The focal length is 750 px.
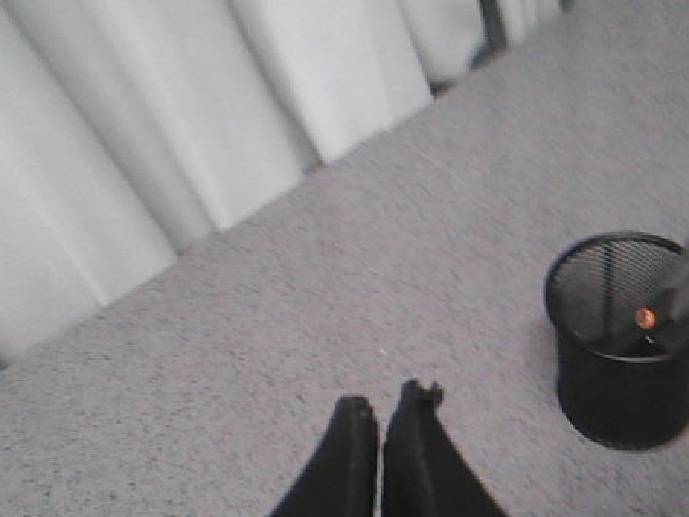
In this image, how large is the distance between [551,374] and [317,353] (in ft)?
0.533

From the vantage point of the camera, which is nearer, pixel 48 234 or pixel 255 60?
pixel 48 234

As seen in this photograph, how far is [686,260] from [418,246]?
23.5 cm

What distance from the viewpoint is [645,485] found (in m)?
0.427

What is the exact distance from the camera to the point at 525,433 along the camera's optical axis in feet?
1.519

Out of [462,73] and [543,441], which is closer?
[543,441]

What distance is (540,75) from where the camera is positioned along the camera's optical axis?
698 millimetres

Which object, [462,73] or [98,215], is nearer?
[98,215]

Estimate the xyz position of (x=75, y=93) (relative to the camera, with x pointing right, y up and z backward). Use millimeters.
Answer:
(-185, 114, -527)

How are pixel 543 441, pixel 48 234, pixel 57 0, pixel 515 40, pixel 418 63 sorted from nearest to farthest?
pixel 543 441 → pixel 57 0 → pixel 48 234 → pixel 418 63 → pixel 515 40

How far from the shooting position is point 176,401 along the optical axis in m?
0.537

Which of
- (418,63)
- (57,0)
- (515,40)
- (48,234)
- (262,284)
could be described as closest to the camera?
(57,0)

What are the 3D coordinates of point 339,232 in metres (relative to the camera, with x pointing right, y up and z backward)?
(-0.004, 0.021, -0.615)

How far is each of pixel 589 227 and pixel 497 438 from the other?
7.47 inches

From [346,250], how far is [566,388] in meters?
0.221

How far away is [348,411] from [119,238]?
0.511 m

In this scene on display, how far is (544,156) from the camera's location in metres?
0.625

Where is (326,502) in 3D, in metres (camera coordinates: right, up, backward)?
(-0.002, -0.026, -0.082)

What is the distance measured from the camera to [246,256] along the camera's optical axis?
61.9cm

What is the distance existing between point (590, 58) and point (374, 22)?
0.228 metres

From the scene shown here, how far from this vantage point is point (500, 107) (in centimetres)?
67.8

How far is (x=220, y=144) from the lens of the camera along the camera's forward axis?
594mm

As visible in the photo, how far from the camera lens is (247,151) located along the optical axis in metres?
0.617
